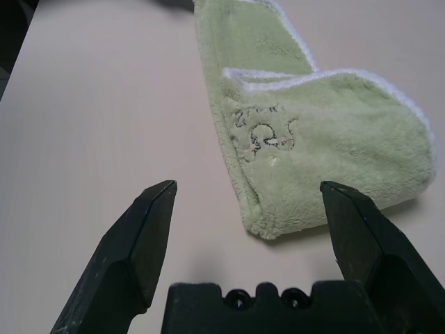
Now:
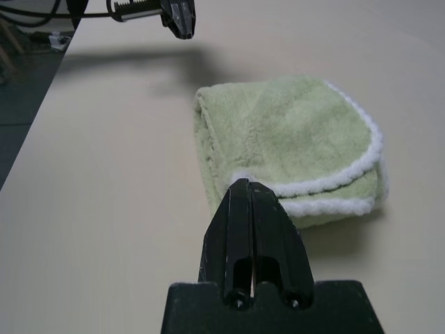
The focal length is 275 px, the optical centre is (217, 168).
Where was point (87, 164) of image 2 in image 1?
[75, 110]
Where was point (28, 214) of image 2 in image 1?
[17, 158]
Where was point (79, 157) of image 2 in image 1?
[66, 103]
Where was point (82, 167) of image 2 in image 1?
[70, 113]
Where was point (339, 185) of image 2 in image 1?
moved
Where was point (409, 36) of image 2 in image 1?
out of view
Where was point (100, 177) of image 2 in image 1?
[89, 123]
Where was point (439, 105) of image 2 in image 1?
[430, 60]
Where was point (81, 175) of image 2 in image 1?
[69, 120]
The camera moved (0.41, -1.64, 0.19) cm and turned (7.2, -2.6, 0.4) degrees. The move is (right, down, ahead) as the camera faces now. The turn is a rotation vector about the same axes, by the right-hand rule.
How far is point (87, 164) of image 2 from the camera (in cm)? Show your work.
Same point in image 1: (75, 110)
Lens distortion: small
Without the rotation = (75, 110) rotated by (-7.2, 2.6, -0.4) degrees = (93, 147)
Parallax in y = 147 - 164 = -17 px
Pixels from centre = 147 - 168 = -21 px
Depth = (focal length · move down - pixels from centre · move ahead) / parallax = (275 · (-1.64) - (-21) · 0.19) / (-17) = (-451 - (-3.99)) / (-17) = -447.01 / (-17) = 26.3 cm
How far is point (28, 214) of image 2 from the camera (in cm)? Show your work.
Same point in image 1: (17, 158)
Lens distortion: small
Without the rotation = (17, 158) rotated by (-7.2, 2.6, -0.4) degrees = (35, 194)
Parallax in y = 194 - 214 = -20 px
Pixels from centre = 194 - 168 = 26 px
Depth = (focal length · move down - pixels from centre · move ahead) / parallax = (275 · (-1.64) - 26 · 0.19) / (-20) = (-451 - 4.94) / (-20) = -455.94 / (-20) = 22.8 cm
